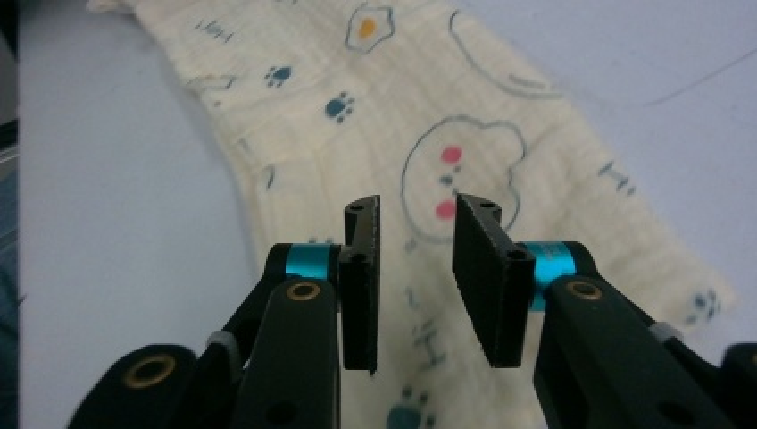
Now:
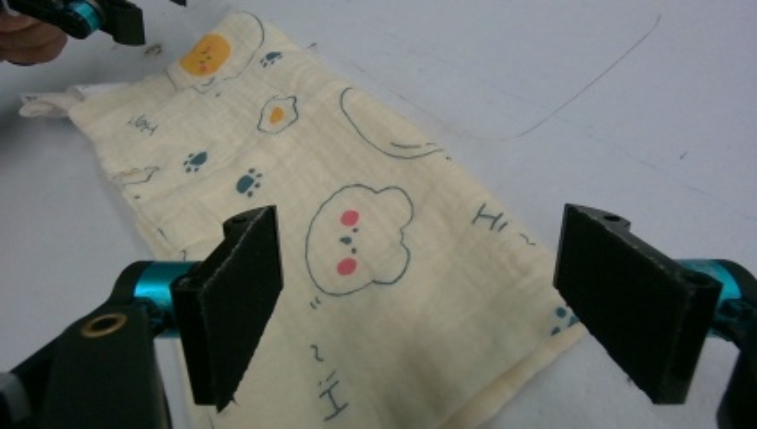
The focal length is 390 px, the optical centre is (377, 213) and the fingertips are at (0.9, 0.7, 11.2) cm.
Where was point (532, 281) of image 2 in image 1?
[666, 255]
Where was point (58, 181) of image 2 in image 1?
[124, 77]
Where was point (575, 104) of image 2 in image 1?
[718, 79]
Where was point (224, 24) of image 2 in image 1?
out of view
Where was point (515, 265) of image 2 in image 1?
[647, 231]
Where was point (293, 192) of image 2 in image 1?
[388, 122]
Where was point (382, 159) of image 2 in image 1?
[495, 93]
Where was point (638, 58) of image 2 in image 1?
out of view
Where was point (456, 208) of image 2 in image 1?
[581, 153]
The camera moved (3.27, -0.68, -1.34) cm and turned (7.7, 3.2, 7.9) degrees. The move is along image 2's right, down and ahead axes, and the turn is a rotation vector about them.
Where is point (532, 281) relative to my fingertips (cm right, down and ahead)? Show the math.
In image 1: (666, 255)
Lens distortion: small
Without the rotation = (666, 255) rotated by (-7.7, -3.2, -7.9) degrees = (644, 268)
Shift in x = 644 - 532 = 112 px
Pixels from centre = 644 - 377 = 267 px
Depth = (focal length * move right - pixels from centre * move ahead) / shift = (390 * 3.27 - 267 * (-1.34)) / 112 = (1275.3 - (-357.78)) / 112 = 1633.08 / 112 = 14.6 cm
Right of the camera = (x - centre x) * depth / focal length = (532 - 377) * 14.6 / 390 = 5.8 cm
Down from the camera = (y - centre y) * depth / focal length = (281 - 213) * 14.6 / 390 = 2.5 cm
From the fingertips = (right, down, depth) - fingertips = (5.8, 2.5, 14.6) - (0.9, 0.7, 11.2) = (4.9, 1.8, 3.4) cm
Would closing now pinch that exact spot? no
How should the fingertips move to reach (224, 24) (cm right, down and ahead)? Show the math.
In image 1: out of view, so can't triangulate
Depth ≈ 28.1 cm
Right of the camera ≈ -11.2 cm
Down from the camera ≈ -13.8 cm
From the fingertips = (right, down, depth) - fingertips = (-11.2, -13.8, 28.1) - (0.9, 0.7, 11.2) = (-12.1, -14.5, 16.9) cm
Would closing now pinch that exact spot? no
